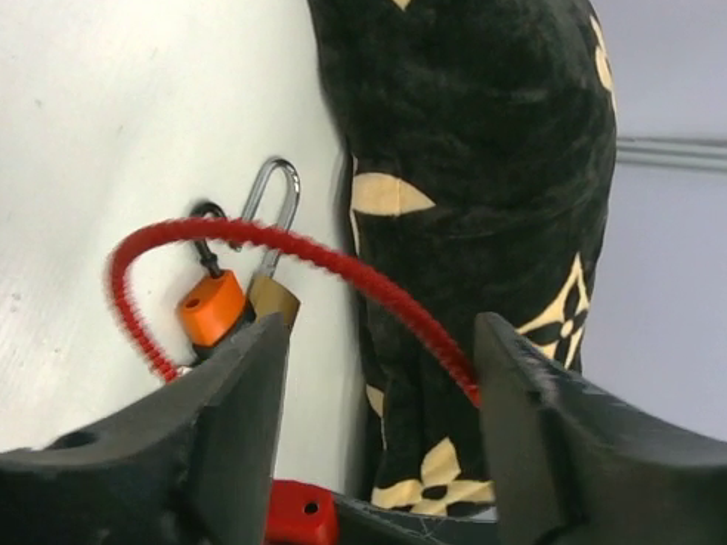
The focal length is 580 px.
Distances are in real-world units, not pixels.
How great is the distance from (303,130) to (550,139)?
195 mm

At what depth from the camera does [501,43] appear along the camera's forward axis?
42.2cm

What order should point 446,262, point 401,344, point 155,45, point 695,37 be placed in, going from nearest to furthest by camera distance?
1. point 155,45
2. point 446,262
3. point 401,344
4. point 695,37

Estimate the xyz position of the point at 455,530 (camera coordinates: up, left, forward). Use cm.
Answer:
(-10.9, -3.9, 24.6)

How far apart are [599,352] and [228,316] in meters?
0.634

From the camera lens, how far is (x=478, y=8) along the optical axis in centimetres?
40.9

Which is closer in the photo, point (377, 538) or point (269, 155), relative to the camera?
point (377, 538)

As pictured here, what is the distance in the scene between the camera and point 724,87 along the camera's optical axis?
72.5 centimetres

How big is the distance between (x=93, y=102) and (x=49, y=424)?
0.149 meters

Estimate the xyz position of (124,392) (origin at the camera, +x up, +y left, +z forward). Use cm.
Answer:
(-6.3, 12.6, 31.2)

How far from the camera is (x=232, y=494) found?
0.100m

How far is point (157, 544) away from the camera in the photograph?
0.069 m

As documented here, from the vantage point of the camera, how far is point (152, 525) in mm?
67

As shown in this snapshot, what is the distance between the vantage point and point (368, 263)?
49.7cm

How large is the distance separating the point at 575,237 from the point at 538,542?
44.8 centimetres

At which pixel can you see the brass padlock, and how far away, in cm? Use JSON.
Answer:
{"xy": [274, 299], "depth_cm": 40.3}

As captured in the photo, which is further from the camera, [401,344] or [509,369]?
[401,344]

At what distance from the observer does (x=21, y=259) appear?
24.5 centimetres

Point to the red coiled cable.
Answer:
[349, 275]
